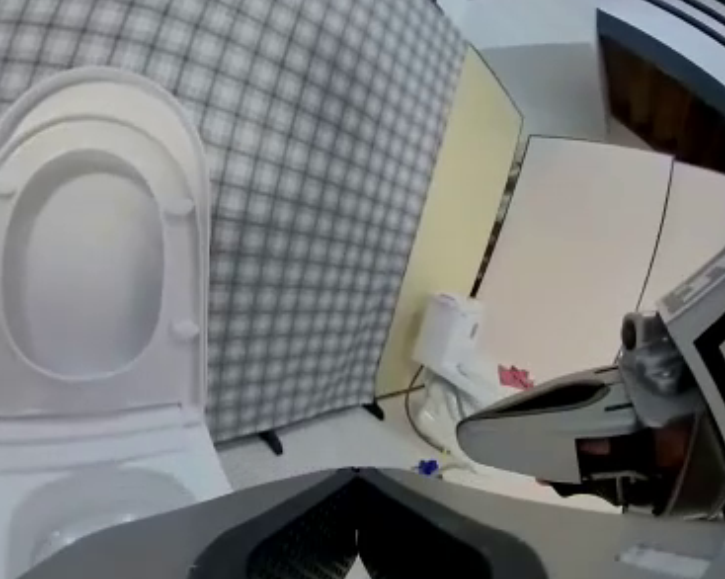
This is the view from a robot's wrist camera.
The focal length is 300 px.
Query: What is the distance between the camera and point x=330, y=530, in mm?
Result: Approximately 77 mm.
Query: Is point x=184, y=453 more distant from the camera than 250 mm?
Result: yes
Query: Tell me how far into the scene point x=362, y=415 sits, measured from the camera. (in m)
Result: Roughly 1.321 m from the viewpoint.
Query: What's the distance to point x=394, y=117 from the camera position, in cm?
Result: It's about 91.9 cm away.
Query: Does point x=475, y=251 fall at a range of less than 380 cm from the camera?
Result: yes
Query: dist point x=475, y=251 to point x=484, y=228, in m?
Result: It comes to 0.144 m.
